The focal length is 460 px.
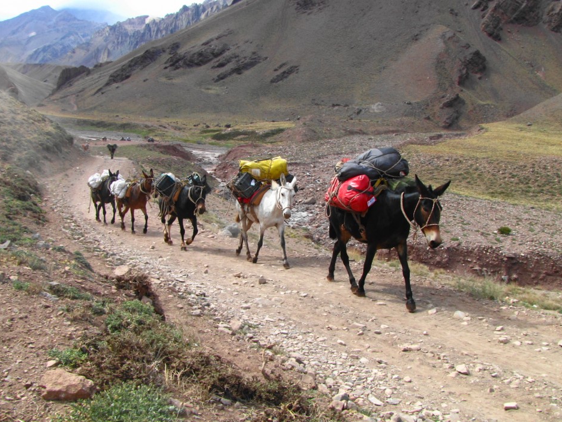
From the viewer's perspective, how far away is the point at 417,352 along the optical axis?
24.3ft

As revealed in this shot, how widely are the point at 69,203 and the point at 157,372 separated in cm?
1805

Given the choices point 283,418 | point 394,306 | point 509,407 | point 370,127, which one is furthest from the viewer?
point 370,127

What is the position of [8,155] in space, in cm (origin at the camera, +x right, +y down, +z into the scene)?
(-1461, -295, 2489)

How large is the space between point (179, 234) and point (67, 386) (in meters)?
12.7

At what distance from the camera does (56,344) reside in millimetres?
5180

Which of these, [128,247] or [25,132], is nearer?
[128,247]

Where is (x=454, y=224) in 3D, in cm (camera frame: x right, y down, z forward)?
(783, 62, 2073)

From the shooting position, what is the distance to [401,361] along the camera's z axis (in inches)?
280

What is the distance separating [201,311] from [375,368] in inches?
132

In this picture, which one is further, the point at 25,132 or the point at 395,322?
the point at 25,132

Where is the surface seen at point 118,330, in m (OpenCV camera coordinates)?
(-2.11, 1.55, 6.01)

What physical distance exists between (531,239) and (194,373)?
17.5m

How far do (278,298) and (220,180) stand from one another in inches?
1142

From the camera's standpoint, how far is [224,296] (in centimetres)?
957

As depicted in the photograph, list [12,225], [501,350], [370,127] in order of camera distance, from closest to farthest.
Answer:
1. [501,350]
2. [12,225]
3. [370,127]

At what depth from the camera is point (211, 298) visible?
933 centimetres

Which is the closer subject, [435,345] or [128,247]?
[435,345]

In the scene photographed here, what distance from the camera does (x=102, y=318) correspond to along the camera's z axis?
20.8 feet

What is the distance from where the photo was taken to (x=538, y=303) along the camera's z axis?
33.5ft

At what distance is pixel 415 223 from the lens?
980 centimetres

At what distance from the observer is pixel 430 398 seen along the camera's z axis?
19.7 feet

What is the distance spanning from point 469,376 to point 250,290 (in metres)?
4.92
